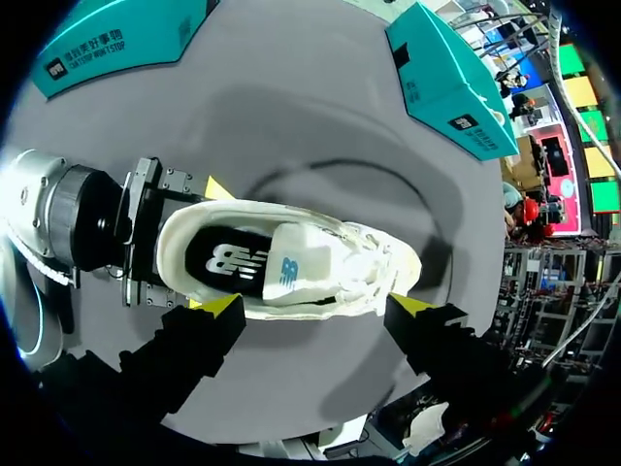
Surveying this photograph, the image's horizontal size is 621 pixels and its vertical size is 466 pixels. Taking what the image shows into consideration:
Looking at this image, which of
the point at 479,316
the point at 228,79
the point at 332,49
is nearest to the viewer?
the point at 228,79

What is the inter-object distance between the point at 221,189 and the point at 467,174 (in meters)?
0.530

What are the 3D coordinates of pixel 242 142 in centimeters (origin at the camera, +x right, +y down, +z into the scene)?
(-8.4, -9.4, 21.5)

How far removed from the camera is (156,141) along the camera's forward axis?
0.174m

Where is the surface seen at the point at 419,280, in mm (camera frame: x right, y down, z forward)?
(184, 99, 319)

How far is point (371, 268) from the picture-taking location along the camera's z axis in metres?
0.184

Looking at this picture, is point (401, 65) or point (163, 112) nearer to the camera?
point (163, 112)

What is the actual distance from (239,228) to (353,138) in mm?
200

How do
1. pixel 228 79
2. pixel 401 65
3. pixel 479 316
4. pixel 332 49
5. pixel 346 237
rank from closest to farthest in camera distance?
pixel 346 237 < pixel 228 79 < pixel 332 49 < pixel 401 65 < pixel 479 316

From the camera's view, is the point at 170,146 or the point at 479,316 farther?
the point at 479,316

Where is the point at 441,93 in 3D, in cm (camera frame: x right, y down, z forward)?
(20.6, -21.3, 24.0)

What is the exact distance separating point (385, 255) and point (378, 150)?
17.2 centimetres

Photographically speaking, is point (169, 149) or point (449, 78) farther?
point (449, 78)

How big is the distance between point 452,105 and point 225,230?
39.0cm

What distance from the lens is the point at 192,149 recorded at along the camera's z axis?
0.193 metres

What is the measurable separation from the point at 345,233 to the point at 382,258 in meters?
0.057

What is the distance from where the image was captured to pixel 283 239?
0.501 feet

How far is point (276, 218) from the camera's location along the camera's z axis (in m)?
0.150

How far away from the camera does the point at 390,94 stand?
0.307 metres

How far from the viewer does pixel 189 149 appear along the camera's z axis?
0.191 m

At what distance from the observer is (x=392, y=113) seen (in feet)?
1.000

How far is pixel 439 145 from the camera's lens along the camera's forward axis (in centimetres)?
35.5

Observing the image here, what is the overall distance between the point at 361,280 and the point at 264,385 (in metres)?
0.208
